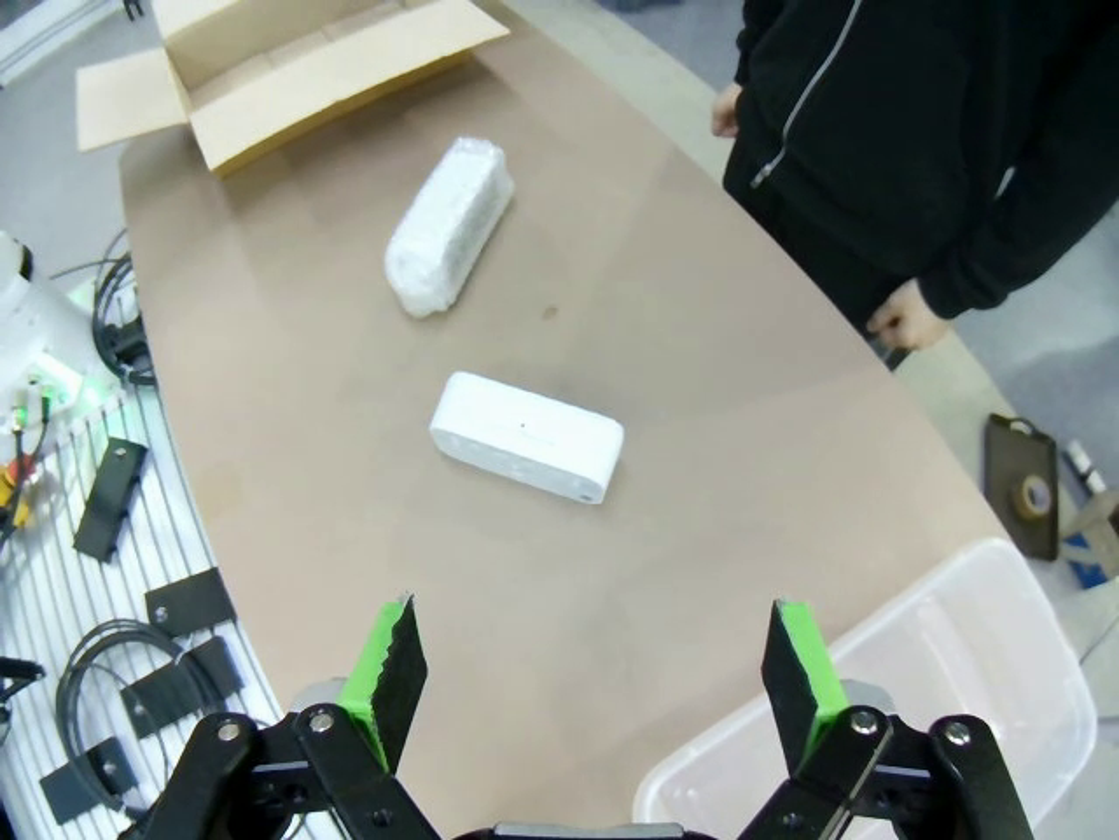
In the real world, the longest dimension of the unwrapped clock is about 13.3 centimeters.
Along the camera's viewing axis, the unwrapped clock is 43.5 centimeters out.
